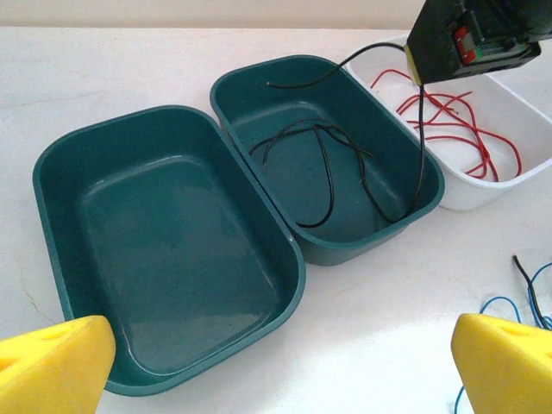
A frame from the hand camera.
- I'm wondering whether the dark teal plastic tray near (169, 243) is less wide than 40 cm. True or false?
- True
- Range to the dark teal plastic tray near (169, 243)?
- 32.1 cm
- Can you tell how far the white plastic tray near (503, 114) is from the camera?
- 40.9 cm
